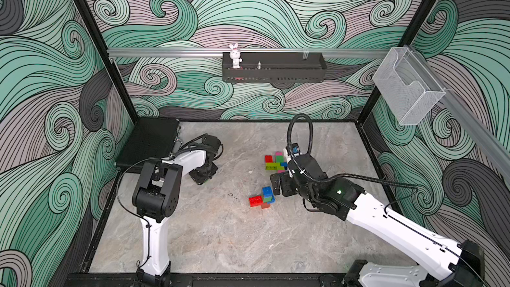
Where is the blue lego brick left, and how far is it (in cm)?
(267, 190), 85.0 cm
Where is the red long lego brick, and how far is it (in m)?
(256, 201), 0.886 m
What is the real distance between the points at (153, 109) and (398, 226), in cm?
112.3
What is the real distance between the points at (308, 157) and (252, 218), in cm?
44.3
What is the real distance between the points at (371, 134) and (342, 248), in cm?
62.4
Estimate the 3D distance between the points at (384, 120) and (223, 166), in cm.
77.0
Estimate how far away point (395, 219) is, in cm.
46.1
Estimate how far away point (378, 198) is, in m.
0.502
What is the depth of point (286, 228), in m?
0.877
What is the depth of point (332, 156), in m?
1.095
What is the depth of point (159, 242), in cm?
59.7
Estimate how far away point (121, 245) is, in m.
0.837
